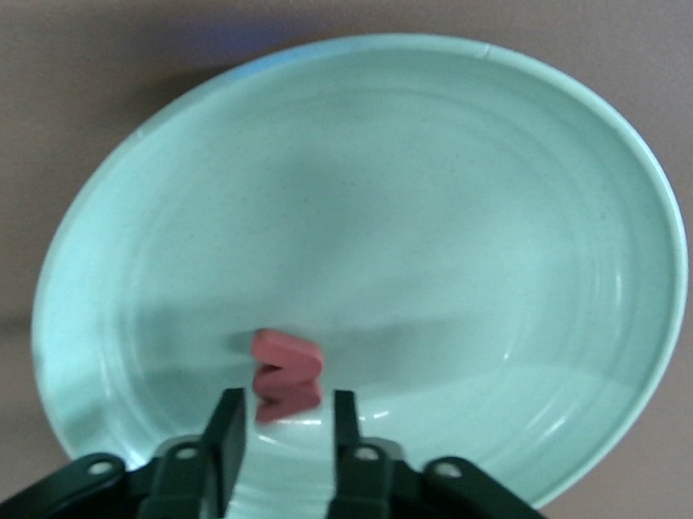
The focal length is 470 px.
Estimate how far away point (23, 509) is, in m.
0.096
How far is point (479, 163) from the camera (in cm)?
14.1
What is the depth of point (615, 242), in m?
0.147
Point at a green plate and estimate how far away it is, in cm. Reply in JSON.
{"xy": [514, 233], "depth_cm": 15.3}
